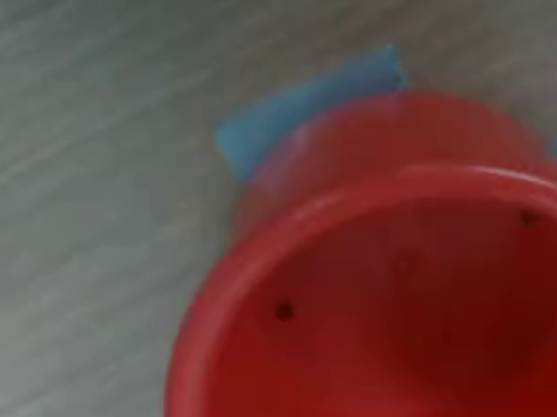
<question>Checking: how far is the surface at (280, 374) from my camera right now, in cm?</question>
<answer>about 26.5 cm</answer>
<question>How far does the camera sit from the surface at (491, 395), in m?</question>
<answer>about 0.270 m</answer>
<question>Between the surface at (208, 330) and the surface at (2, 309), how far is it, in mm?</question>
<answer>about 96 mm</answer>
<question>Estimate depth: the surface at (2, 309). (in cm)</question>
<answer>about 27.4 cm</answer>
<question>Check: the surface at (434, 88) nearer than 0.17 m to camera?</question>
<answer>no</answer>
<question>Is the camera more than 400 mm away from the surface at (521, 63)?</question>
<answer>no</answer>
